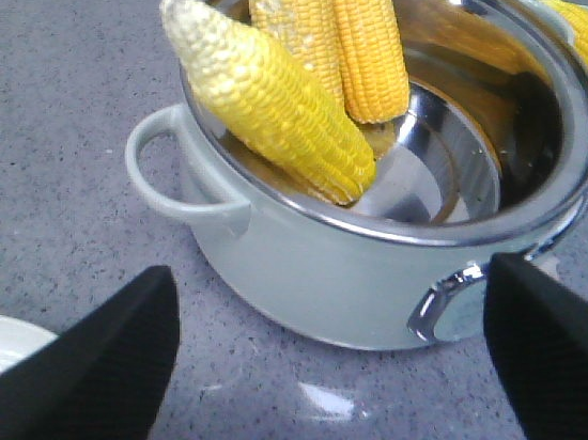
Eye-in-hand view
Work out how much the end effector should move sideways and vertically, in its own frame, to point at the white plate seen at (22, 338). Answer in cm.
Move 15.8 cm left and 11.5 cm down.
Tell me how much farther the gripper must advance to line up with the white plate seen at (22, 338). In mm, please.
About 126 mm, forward only.
